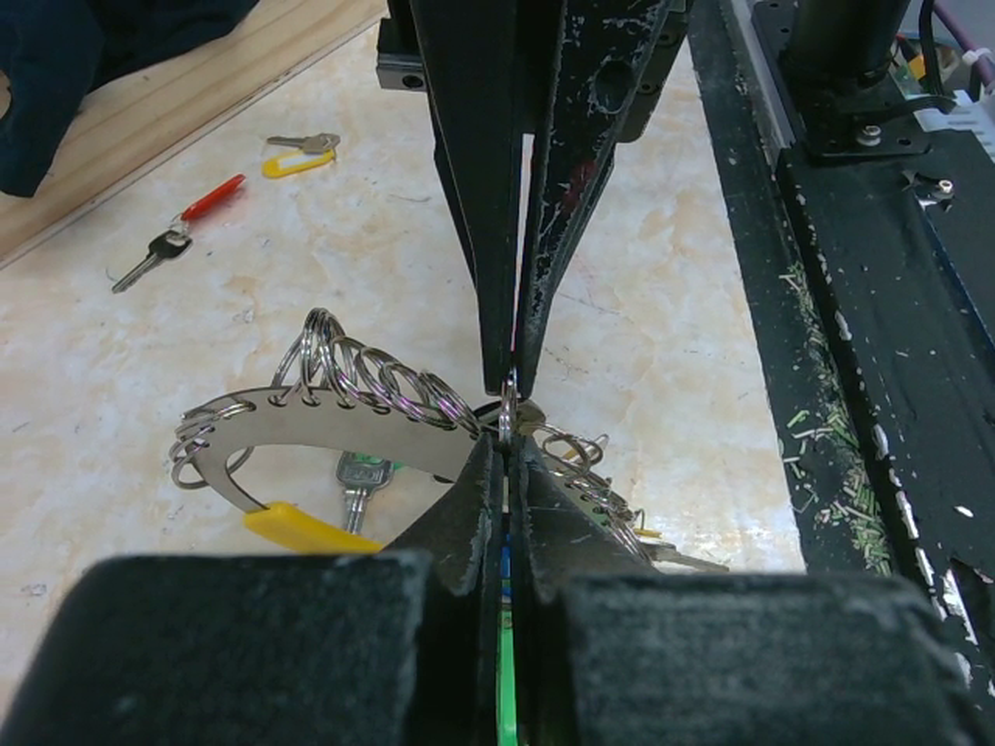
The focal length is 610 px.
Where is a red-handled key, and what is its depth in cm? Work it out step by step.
Position in the image: (210, 196)
Opposite edges: (183, 220), (245, 178)
Span in pixels = sqrt((245 - 183)^2 + (220 - 178)^2) = 75 px
Physical span: about 4.7 cm
Distance = focal length * physical span / span in pixels = 610 * 4.7 / 75 = 38.2 cm
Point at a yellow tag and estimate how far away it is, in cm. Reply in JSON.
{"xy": [303, 530], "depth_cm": 18.2}
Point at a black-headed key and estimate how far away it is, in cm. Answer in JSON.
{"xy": [150, 257], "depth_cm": 35.9}
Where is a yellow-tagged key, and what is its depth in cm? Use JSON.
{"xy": [299, 156], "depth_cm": 41.0}
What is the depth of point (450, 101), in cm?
11.8
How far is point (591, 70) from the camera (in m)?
0.11
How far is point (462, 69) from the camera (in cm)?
11.4
